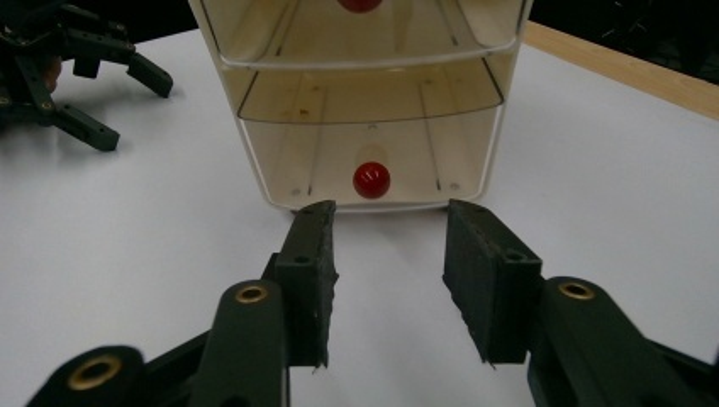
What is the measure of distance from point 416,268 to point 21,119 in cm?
29.7

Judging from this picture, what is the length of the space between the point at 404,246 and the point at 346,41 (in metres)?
0.115

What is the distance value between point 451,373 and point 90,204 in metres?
0.256

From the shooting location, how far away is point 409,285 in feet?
0.634

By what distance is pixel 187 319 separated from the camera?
18.8 cm

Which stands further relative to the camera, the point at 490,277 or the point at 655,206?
the point at 655,206

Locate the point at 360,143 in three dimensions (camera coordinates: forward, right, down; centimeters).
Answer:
(18.4, 0.1, -3.0)

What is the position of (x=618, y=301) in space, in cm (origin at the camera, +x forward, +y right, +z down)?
(18.0, 12.7, 4.8)

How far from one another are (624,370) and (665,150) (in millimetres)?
277

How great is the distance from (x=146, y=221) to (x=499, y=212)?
224 mm

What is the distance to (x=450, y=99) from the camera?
0.169m

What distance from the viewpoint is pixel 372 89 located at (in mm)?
163

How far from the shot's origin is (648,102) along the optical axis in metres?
0.294

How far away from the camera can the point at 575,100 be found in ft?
0.994

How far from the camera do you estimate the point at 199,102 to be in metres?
0.342

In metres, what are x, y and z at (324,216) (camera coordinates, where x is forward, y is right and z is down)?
(0.095, -0.009, 0.003)

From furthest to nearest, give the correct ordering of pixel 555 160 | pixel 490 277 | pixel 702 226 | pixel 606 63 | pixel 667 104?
pixel 606 63, pixel 667 104, pixel 555 160, pixel 702 226, pixel 490 277

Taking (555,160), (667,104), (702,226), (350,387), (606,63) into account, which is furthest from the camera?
(606,63)

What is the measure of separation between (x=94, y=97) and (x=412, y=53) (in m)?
0.358

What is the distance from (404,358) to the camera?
0.549ft

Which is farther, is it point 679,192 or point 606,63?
point 606,63

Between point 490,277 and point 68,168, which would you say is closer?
point 490,277

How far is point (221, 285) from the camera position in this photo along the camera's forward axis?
0.201 meters
